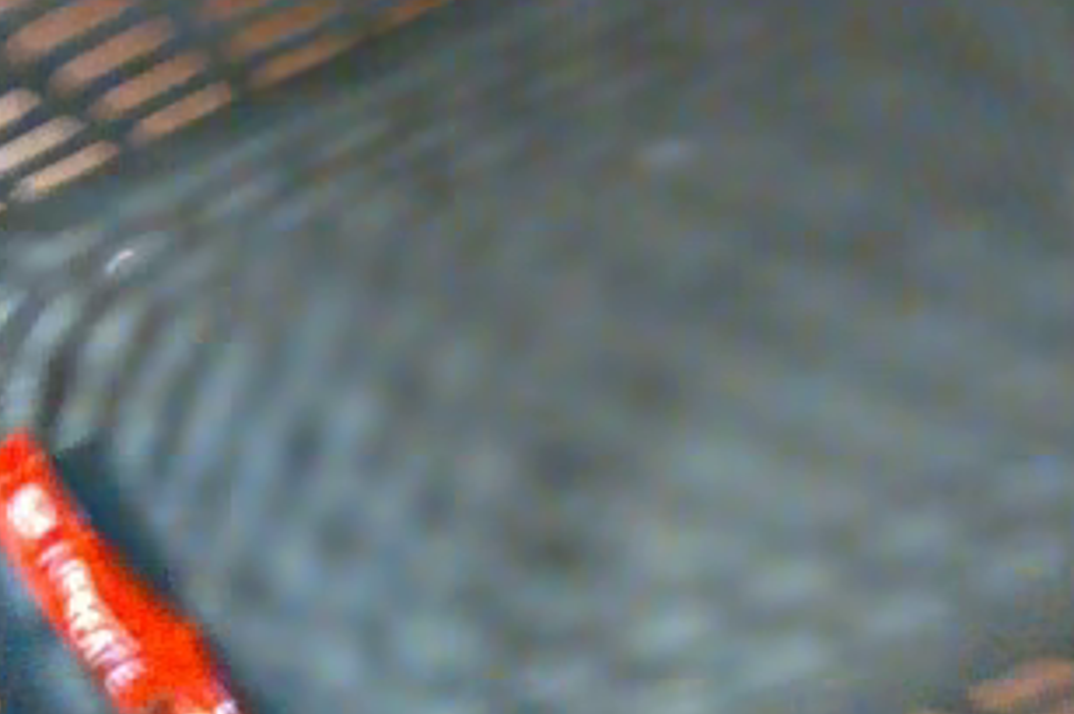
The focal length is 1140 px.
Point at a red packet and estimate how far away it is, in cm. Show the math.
Pixel: (141, 645)
Endpoints: (113, 699), (196, 635)
Size in pixels = √((196 - 113)² + (699 - 635)²) = 105 px
Actual size ≈ 3.1 cm
Distance from the camera = focal length · actual size / size in pixels = 1140 · 3.1 / 105 = 33.7 cm
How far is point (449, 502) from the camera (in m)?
0.335
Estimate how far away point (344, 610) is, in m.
0.338
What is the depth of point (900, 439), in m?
0.324
